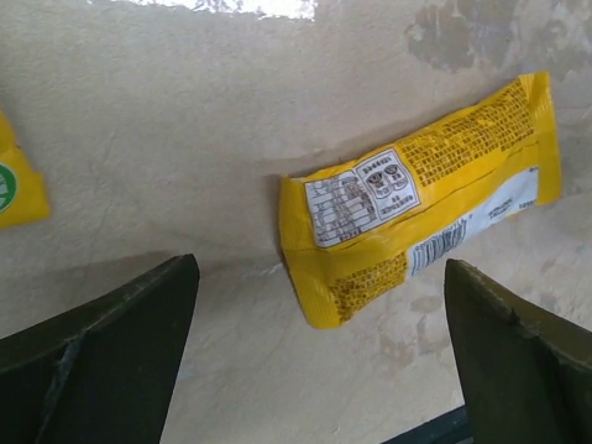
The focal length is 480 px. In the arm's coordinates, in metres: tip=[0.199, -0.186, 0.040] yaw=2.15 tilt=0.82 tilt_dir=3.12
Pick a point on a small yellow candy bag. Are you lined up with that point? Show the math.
Small yellow candy bag: pixel (366, 222)
Spot straight below the gripper: (287, 247)
Error right in the picture ≈ 0.024 m
Error up in the picture ≈ 0.008 m
Picture right, in the arm's axes = (cos(yaw), sin(yaw)) = (cos(2.15), sin(2.15)) = (-0.547, 0.837)
Picture up, in the arm's axes = (-sin(yaw), cos(yaw)) = (-0.837, -0.547)
Move = error right * picture right + error up * picture up = 0.024 * (-0.547, 0.837) + 0.008 * (-0.837, -0.547) = (-0.020, 0.016) m
New position = tip + move = (0.199, -0.186) + (-0.020, 0.016) = (0.179, -0.170) m
Length of the move = sqrt((-0.020)^2 + 0.016^2) = 0.026 m
Lined up (within 0.02 m)? 0.026 >= 0.02, so no
